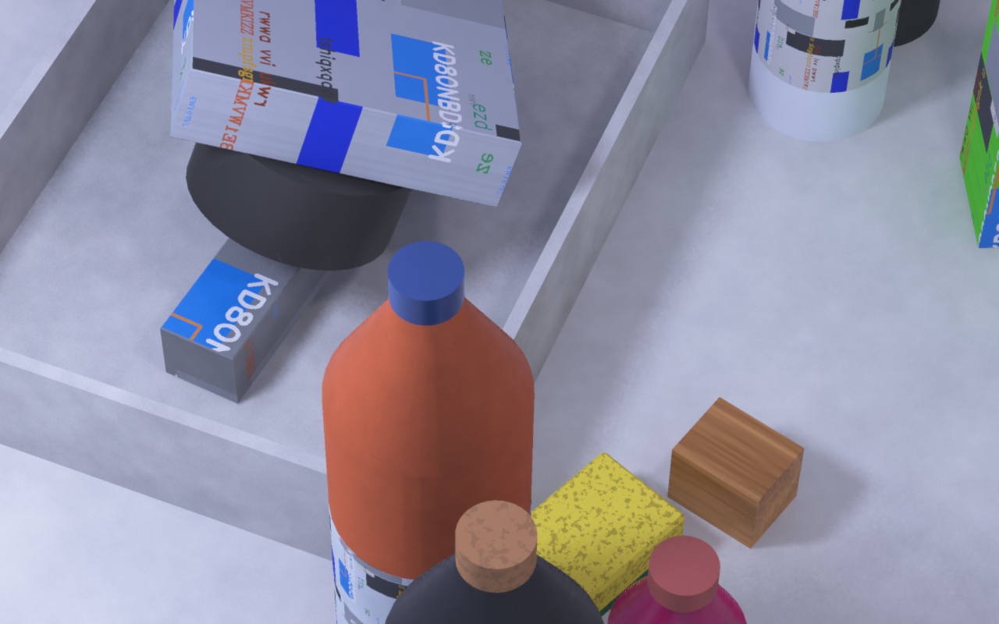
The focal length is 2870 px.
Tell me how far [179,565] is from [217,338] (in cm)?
11.7

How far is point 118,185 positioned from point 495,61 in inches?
9.20

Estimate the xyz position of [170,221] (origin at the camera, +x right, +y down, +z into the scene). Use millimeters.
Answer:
(-176, -49, 1538)

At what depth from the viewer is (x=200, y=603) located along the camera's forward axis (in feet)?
4.572

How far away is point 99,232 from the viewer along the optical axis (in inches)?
60.33

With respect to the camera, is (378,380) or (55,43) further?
(55,43)

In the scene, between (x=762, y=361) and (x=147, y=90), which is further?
(x=147, y=90)

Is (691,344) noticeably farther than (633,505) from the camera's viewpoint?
Yes

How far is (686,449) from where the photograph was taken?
1402 millimetres

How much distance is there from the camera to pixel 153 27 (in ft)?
5.332

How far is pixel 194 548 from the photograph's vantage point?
1.413 m

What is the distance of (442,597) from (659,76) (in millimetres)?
531

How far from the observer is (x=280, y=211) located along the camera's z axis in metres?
1.405

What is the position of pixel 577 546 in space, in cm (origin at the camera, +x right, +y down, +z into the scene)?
(3.7, 11.3, 138.3)

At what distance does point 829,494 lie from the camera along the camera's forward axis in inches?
56.55

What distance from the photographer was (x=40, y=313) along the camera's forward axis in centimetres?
149.8

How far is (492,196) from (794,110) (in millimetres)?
223
